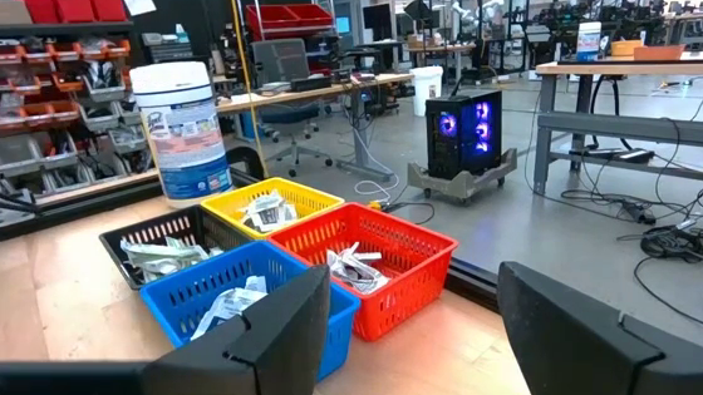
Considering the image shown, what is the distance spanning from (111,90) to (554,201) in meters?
2.698

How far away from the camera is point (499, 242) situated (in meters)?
2.230

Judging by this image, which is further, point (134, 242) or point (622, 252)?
point (622, 252)

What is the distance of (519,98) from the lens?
515.3 cm

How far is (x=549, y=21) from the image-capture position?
4371 mm

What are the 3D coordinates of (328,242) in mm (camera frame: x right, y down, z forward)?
(-25, 51, 454)

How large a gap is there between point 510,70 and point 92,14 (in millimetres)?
4786

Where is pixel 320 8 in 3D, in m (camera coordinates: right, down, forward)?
(-0.497, -3.114, 6.777)

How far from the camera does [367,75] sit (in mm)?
3345

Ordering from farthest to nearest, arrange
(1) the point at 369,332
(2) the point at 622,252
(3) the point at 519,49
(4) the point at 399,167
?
(3) the point at 519,49, (4) the point at 399,167, (2) the point at 622,252, (1) the point at 369,332

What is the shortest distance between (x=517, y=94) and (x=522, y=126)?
144.9cm

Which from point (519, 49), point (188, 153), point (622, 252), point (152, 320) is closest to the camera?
point (152, 320)

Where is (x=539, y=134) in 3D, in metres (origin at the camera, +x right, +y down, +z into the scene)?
(1.231, -0.410, 2.600)

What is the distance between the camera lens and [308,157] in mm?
4313

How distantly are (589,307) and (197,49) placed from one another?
22.660ft

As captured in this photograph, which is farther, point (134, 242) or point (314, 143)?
point (314, 143)

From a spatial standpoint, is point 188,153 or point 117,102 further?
point 117,102

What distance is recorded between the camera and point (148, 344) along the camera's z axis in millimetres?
361

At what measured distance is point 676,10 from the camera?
152.73 inches

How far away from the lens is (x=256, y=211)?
0.488 metres

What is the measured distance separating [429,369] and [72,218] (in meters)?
0.644

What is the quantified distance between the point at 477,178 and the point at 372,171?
1.014 meters

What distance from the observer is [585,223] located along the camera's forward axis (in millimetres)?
2269
